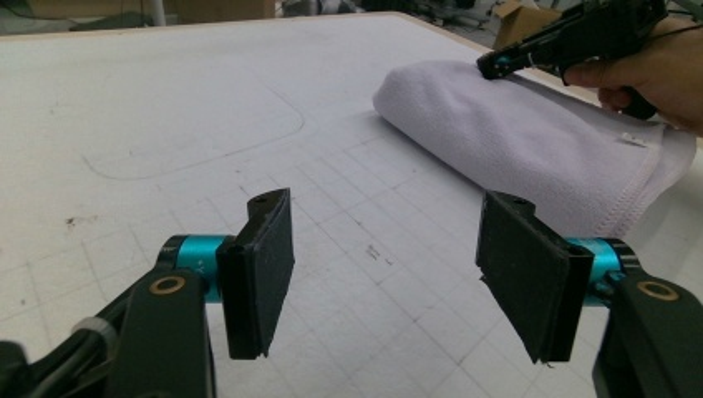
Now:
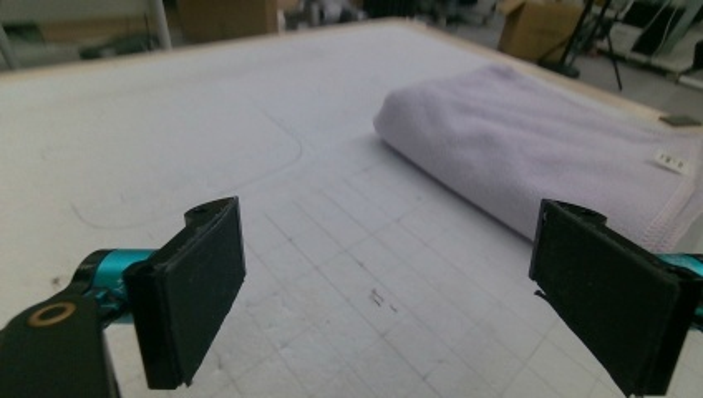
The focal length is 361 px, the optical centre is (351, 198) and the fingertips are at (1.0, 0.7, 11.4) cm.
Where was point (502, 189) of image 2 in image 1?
[492, 161]
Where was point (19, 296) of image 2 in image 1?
[36, 232]
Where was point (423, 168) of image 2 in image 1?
[419, 143]
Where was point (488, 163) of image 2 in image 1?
[480, 137]
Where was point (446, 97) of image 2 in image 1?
[443, 76]
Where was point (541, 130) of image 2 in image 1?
[529, 111]
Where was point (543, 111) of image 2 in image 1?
[531, 96]
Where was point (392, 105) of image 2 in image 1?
[392, 81]
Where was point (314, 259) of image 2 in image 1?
[315, 216]
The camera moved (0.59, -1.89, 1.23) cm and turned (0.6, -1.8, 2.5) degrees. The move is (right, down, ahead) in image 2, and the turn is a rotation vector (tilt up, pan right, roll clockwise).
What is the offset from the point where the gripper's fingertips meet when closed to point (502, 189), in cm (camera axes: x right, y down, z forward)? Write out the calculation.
Match in image 1: (492, 161)
Lens distortion: small
With the camera's turn undone = (492, 161) rotated by (-0.6, 1.8, -2.5) degrees = (503, 158)
Shift in y = 158 - 189 = -31 px
Pixels from centre = 158 - 198 = -40 px
Depth = (focal length · move down - pixels from centre · move ahead) / shift = (361 · (-1.89) - (-40) · 1.23) / (-31) = (-682.29 - (-49.2)) / (-31) = -633.09 / (-31) = 20.4 cm
Right of the camera = (x - centre x) · depth / focal length = (502 - 351) · 20.4 / 361 = 8.5 cm
Down from the camera = (y - centre y) · depth / focal length = (189 - 198) · 20.4 / 361 = -0.5 cm
From the fingertips = (right, down, depth) - fingertips = (8.5, -0.5, 20.4) - (1.0, 0.7, 11.4) = (7.5, -1.2, 9.0) cm
Would closing now pinch that exact spot? no
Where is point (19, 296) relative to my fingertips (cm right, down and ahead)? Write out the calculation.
Match in image 1: (36, 232)
Lens distortion: small
With the camera's turn undone = (36, 232) rotated by (-0.6, 1.8, -2.5) degrees = (57, 248)
Shift in y = 248 - 296 = -48 px
Pixels from centre = 248 - 198 = 50 px
Depth = (focal length · move down - pixels from centre · move ahead) / shift = (361 · (-1.89) - 50 · 1.23) / (-48) = (-682.29 - 61.5) / (-48) = -743.79 / (-48) = 15.5 cm
Right of the camera = (x - centre x) · depth / focal length = (19 - 351) · 15.5 / 361 = -14.3 cm
Down from the camera = (y - centre y) · depth / focal length = (296 - 198) · 15.5 / 361 = 4.2 cm
From the fingertips = (right, down, depth) - fingertips = (-14.3, 4.2, 15.5) - (1.0, 0.7, 11.4) = (-15.3, 3.5, 4.1) cm
Would closing now pinch that exact spot? no
